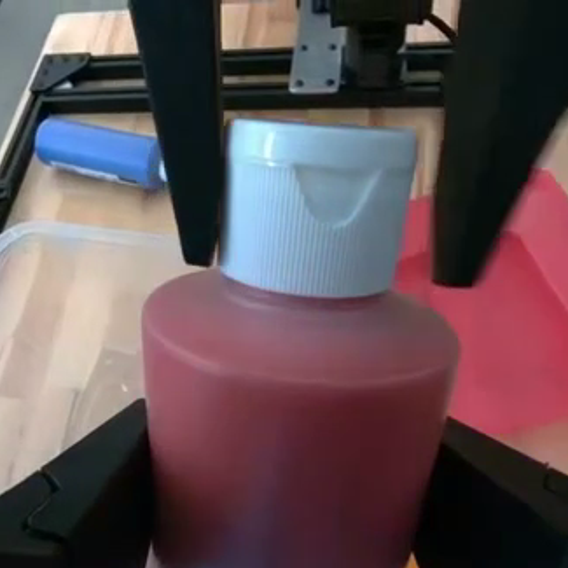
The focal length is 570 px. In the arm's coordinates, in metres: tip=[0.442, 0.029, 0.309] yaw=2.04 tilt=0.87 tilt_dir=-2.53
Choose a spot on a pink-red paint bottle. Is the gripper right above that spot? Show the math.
Pink-red paint bottle: at (299, 420)
Where the gripper would land: (277, 418)
Error right in the image ~ 0.005 m
Error up in the image ~ -0.014 m
Image right, in the arm's axes = (cos(yaw), sin(yaw)) = (cos(2.04), sin(2.04)) = (-0.452, 0.892)
Image up, in the arm's axes = (-sin(yaw), cos(yaw)) = (-0.892, -0.452)
Move = error right * image right + error up * image up = 0.005 * (-0.452, 0.892) + (-0.014) * (-0.892, -0.452) = (0.010, 0.011) m
New position = tip + move = (0.442, 0.029) + (0.010, 0.011) = (0.452, 0.040) m
Distance to move = sqrt(0.010**2 + 0.011**2) = 0.015 m
Lined up (within 0.02 m)? 0.015 < 0.02, so yes
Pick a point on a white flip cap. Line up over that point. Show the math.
White flip cap: at (317, 201)
Where the gripper would land: (277, 418)
Error right in the image ~ 0.010 m
Error up in the image ~ 0.012 m
Image right, in the arm's axes = (cos(yaw), sin(yaw)) = (cos(2.04), sin(2.04)) = (-0.452, 0.892)
Image up, in the arm's axes = (-sin(yaw), cos(yaw)) = (-0.892, -0.452)
Move = error right * image right + error up * image up = 0.010 * (-0.452, 0.892) + 0.012 * (-0.892, -0.452) = (-0.015, 0.003) m
New position = tip + move = (0.442, 0.029) + (-0.015, 0.003) = (0.427, 0.032) m
Distance to move = sqrt((-0.015)**2 + 0.003**2) = 0.015 m
Lined up already (within 0.02 m)? 0.015 < 0.02, so yes
